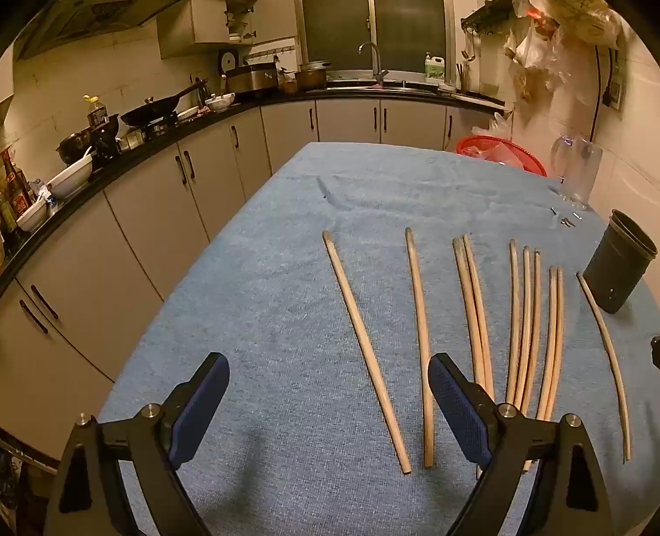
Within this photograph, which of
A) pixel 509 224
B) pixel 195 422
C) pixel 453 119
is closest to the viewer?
pixel 195 422

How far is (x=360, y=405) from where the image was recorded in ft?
0.50

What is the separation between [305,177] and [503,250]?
31.4 cm

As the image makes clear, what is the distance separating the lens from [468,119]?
3.769 feet

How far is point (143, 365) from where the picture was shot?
171 mm

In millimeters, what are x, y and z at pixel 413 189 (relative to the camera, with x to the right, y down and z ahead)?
(125, -118, 374)

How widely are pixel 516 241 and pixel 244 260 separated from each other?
329mm

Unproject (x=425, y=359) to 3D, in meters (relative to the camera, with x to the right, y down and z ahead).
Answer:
(0.067, 0.063, 0.170)

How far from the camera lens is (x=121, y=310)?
2.283ft

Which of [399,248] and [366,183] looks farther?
[366,183]

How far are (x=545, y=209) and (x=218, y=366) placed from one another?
1.693 feet

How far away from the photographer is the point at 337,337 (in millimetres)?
192

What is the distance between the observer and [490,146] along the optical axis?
0.79 meters

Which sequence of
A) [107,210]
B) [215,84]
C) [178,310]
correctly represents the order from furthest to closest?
1. [215,84]
2. [107,210]
3. [178,310]

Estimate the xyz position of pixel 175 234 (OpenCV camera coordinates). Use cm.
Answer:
(-62.6, -14.2, 94.3)

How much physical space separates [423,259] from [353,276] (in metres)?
0.07

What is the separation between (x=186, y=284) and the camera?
24.3 centimetres

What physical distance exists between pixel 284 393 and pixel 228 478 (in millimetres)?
70

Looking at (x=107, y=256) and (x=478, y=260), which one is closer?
(x=478, y=260)

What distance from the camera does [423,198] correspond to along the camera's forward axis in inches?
13.91

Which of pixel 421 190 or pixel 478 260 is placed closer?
pixel 478 260

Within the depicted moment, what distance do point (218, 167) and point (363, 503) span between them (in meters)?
1.34

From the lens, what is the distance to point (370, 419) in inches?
5.67
